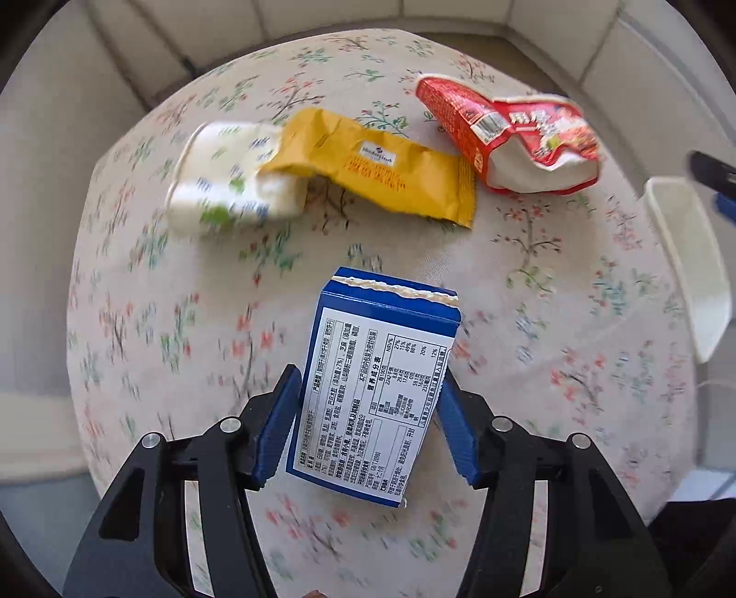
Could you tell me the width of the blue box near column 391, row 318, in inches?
Roughly 2.0 inches

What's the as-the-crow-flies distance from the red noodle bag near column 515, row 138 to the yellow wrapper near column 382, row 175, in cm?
Roughly 8.2 centimetres

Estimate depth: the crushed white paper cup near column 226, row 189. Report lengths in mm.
Roughly 144 millimetres

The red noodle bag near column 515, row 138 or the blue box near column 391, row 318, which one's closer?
The blue box

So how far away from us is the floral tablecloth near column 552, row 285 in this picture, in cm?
Roughly 15.8 centimetres

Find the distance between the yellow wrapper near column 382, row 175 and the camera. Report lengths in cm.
Roughly 15.7 centimetres

